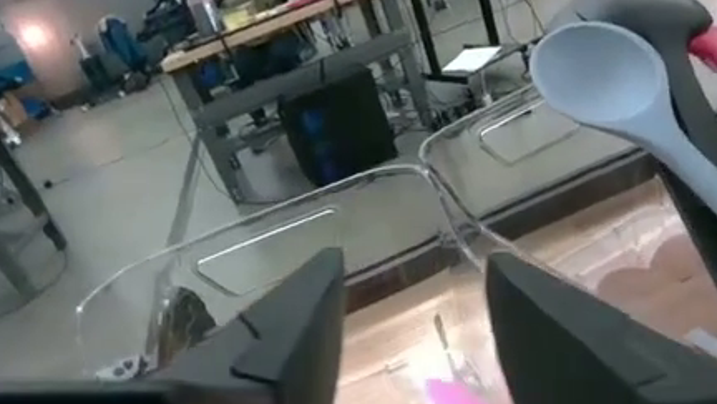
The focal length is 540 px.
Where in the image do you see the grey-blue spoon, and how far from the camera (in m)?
[603, 64], 0.272 m

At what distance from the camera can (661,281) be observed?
280 mm

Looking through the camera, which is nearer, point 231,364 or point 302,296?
point 231,364

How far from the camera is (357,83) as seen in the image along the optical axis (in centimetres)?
249.8

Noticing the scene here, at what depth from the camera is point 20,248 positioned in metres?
3.081

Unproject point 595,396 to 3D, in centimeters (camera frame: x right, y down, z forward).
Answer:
(2.9, 2.4, 6.6)

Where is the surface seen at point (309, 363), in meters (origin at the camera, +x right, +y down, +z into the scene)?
(-0.007, 0.022, 0.075)

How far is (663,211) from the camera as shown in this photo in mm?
327

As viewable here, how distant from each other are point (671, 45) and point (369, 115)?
2327mm

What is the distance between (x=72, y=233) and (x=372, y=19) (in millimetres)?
2301

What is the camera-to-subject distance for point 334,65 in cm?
250.7

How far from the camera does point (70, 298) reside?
2.611m

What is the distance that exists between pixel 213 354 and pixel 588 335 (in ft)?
0.156

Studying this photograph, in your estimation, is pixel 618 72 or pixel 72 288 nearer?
pixel 618 72

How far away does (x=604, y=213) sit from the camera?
346 mm

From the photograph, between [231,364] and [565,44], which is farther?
[565,44]

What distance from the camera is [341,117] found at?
8.319ft

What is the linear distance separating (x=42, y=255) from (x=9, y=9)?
1.839m
